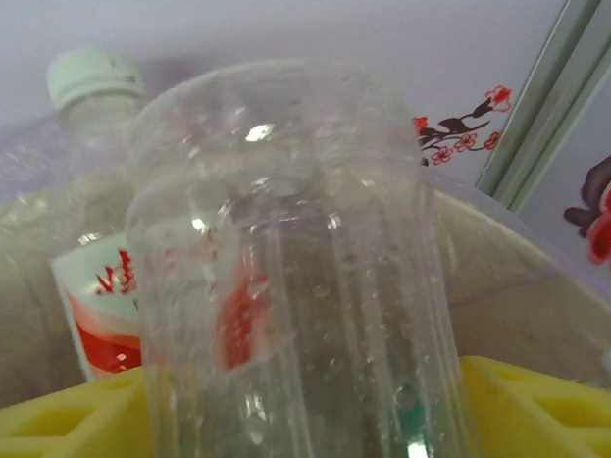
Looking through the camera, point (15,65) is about 18.3 cm away.
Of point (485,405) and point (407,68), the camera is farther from point (407,68).
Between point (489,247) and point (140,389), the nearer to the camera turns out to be point (140,389).
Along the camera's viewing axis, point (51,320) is 17.2 cm out.
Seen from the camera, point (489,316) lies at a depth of 15.4 cm.
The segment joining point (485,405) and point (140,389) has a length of 7.3 cm.
